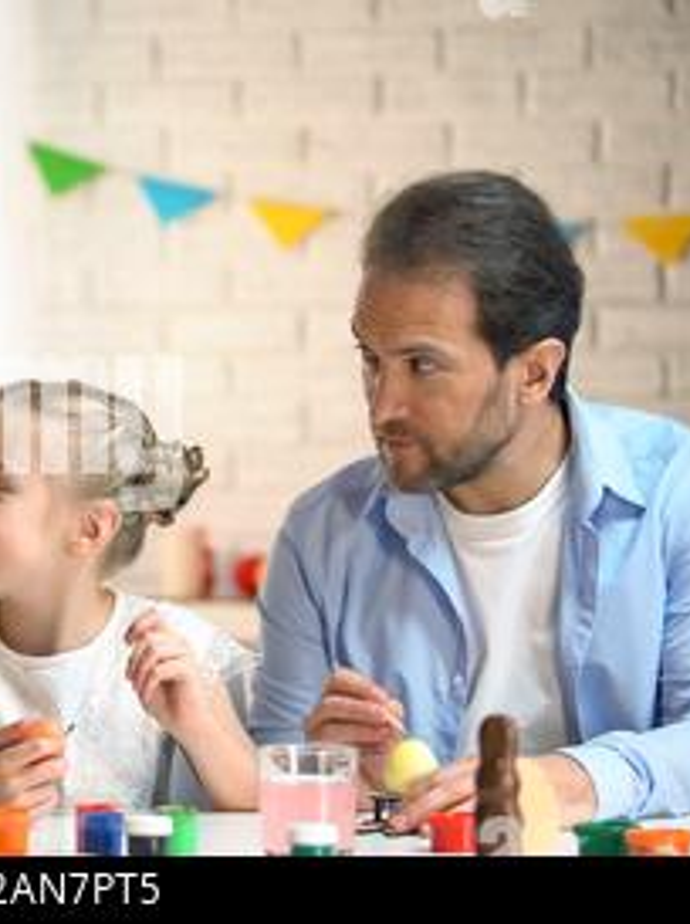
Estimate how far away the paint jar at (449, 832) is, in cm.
235.3
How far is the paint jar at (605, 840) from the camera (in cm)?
233.9
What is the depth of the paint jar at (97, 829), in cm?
235.3
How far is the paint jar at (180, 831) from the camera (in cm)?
233.9
